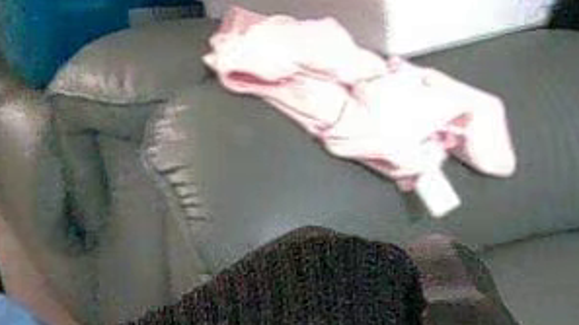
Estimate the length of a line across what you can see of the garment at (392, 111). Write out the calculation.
True size ≈ 30.8 cm
Opposite edges: (229, 13), (499, 176)
Size in pixels = √((499 − 229)² + (176 − 13)²) = 315 px
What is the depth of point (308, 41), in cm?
70.4
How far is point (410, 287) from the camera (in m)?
0.080
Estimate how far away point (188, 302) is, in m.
0.082
